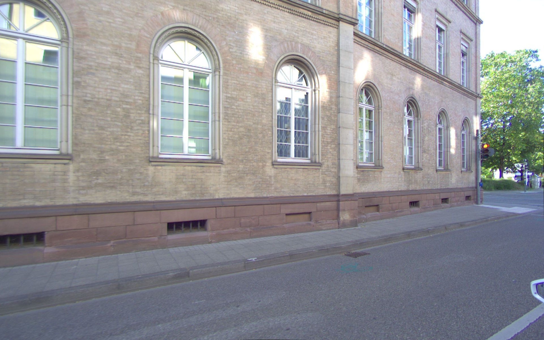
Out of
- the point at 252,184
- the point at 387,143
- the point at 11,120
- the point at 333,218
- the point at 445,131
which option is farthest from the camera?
the point at 445,131

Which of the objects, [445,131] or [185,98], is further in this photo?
[445,131]

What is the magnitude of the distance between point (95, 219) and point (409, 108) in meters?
11.9

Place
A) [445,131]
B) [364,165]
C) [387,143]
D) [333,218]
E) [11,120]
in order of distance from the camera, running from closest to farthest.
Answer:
1. [11,120]
2. [333,218]
3. [364,165]
4. [387,143]
5. [445,131]

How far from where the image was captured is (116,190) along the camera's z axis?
17.9 feet

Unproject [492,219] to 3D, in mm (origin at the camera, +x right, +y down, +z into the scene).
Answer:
(8200, 1695, 10471)

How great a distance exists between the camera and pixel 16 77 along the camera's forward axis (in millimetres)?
4897

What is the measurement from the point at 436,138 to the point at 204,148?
12134 mm

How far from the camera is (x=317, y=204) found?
7703 mm

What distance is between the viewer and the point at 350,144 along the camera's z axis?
27.6 ft

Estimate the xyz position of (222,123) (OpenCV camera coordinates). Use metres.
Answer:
(-1.20, -1.10, 6.50)

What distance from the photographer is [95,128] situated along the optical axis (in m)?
5.32

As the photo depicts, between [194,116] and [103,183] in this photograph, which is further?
[194,116]

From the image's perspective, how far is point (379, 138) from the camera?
10013mm

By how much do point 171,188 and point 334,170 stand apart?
179 inches

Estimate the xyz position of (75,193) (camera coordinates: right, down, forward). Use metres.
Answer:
(-3.65, 0.37, 5.13)

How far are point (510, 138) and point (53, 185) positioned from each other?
45.1m

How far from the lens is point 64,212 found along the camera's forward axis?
498 centimetres

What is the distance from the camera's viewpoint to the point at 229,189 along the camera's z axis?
662 centimetres

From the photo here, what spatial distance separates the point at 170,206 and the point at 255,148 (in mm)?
2371

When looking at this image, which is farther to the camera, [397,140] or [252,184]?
[397,140]

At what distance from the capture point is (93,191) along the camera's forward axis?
5.26m

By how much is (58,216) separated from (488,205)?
17078 mm
